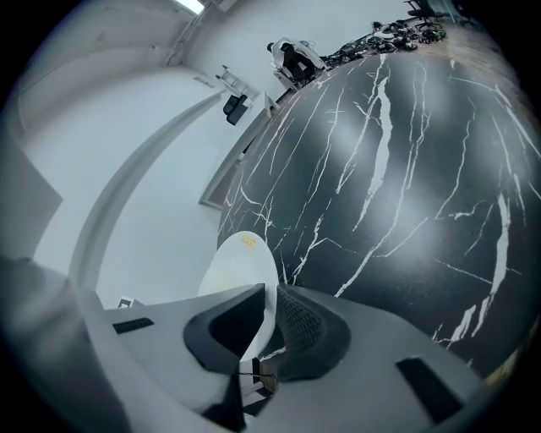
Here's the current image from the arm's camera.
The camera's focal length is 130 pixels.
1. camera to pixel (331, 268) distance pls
0.124 metres
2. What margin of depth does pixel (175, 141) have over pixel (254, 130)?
0.541 metres
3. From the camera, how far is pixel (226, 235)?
0.376 metres
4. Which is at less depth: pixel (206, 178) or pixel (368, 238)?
pixel (368, 238)
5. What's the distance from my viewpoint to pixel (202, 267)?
0.936 metres
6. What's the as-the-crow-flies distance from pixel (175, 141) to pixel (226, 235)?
1.597 metres
